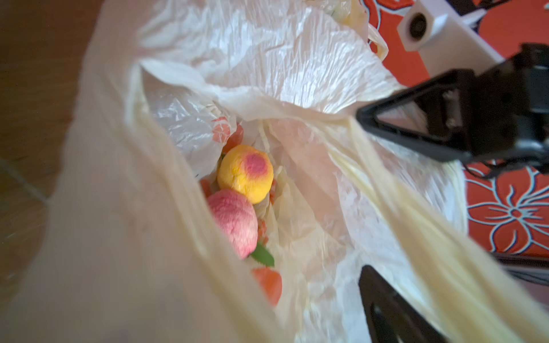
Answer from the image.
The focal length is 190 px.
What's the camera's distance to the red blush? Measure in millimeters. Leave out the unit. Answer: 218
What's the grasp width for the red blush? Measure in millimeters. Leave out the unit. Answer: 26
